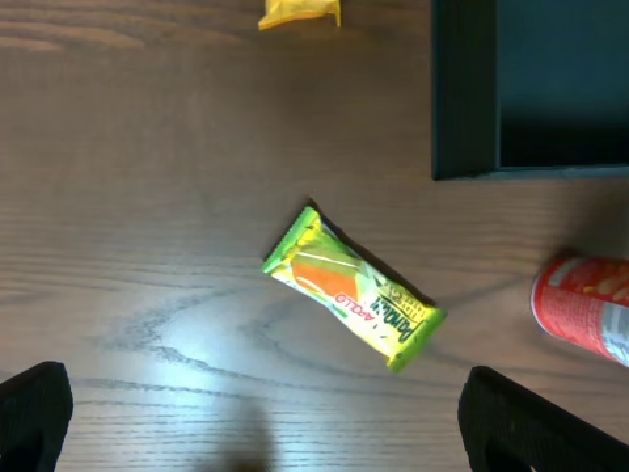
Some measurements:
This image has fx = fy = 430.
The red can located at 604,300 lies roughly 26.1 centimeters from the fingertips.
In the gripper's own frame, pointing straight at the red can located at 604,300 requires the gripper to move down.
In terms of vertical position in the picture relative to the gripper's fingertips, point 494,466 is further down.
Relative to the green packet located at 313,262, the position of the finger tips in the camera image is lower.
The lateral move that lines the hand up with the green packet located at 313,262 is 3.6 centimeters right.
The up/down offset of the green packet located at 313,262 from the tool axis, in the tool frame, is 7.7 centimeters down.
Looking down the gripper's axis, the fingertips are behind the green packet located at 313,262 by 19.1 centimeters.
